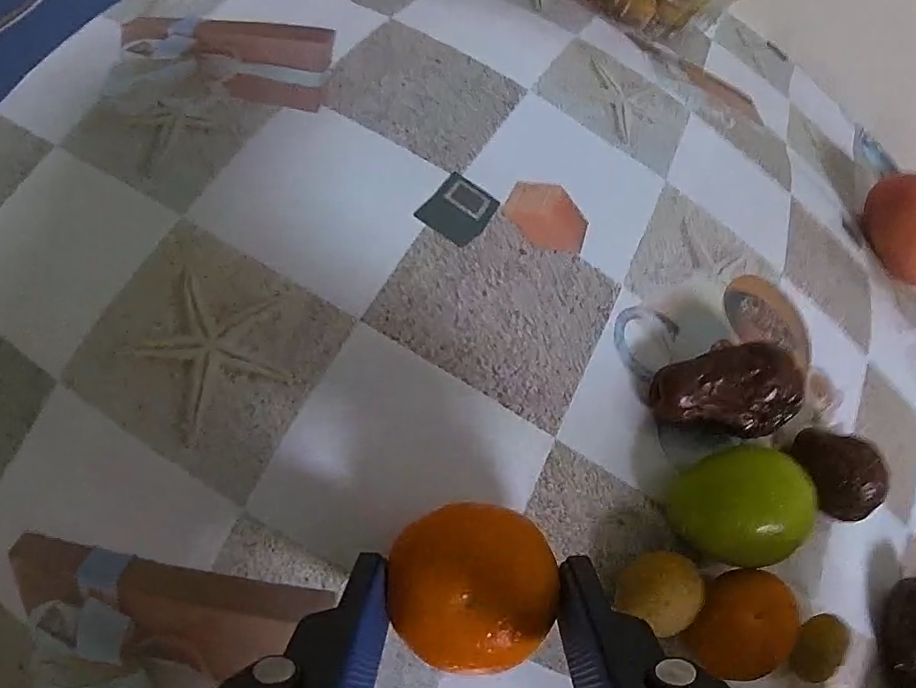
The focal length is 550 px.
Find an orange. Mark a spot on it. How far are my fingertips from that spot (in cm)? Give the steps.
Where the fingertips would meet: pixel (465, 565), depth ≈ 13.1 cm
Orange: pixel (474, 586), depth ≈ 11.0 cm
Forward = object depth − fingertip depth = 11.0 − 13.1 = -2.1 cm
Right of the fingertips ≈ 0.2 cm
Down from the fingertips ≈ -0.1 cm
Distance = √(forward² + right² + down²) = √((-2.1)² + 0.2² + (-0.1)²) = 2.1 cm
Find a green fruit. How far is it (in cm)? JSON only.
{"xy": [746, 506], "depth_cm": 14.0}
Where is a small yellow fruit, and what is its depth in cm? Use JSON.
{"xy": [661, 586], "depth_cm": 13.8}
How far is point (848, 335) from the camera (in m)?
0.214
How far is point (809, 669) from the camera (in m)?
0.156
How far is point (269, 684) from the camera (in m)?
0.070
